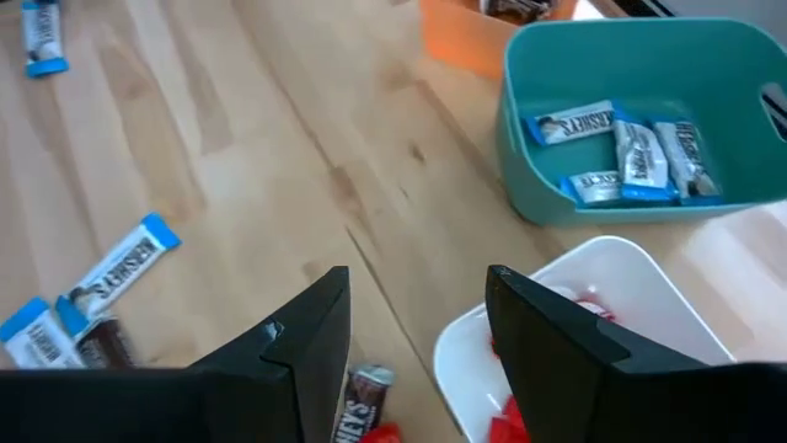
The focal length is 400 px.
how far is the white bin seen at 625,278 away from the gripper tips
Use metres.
0.188 m

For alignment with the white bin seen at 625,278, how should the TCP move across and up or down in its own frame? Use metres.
right 0.132 m, down 0.064 m

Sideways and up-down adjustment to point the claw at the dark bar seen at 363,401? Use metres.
left 0.028 m, down 0.145 m

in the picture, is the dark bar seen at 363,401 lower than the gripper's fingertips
yes

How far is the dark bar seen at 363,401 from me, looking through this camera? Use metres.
0.257 m

